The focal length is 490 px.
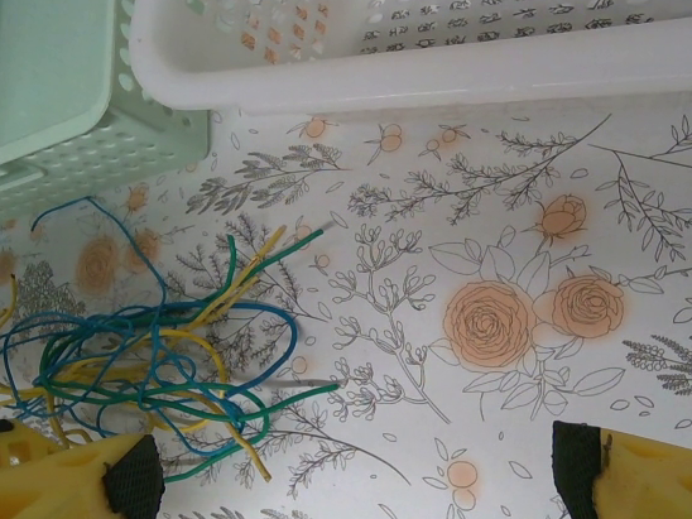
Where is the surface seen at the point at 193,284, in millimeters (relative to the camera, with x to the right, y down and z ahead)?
(-90, 15, 294)

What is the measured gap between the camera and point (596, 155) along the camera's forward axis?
0.210 metres

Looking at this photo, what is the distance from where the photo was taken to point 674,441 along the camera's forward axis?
0.178 m

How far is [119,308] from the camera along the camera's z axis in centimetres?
31.7

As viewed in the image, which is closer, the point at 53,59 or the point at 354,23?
the point at 354,23

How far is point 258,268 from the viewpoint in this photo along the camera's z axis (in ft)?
0.900

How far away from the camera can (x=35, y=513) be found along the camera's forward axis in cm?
6.5

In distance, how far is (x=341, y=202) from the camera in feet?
0.853

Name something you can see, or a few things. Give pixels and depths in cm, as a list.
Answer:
- pale green basket (24, 90): 40.9 cm
- white basket (452, 77): 13.2 cm

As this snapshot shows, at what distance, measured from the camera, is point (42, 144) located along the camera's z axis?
0.811 feet

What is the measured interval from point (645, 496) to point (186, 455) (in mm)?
256

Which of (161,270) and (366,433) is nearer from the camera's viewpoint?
(366,433)

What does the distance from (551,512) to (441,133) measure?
0.174 meters

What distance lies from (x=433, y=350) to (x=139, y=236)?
0.207m

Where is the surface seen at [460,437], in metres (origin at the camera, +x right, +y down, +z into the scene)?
(0.050, 0.077, 0.212)

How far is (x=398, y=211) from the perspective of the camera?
24.5cm

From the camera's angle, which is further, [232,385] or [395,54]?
[232,385]

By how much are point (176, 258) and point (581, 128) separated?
23.3 cm
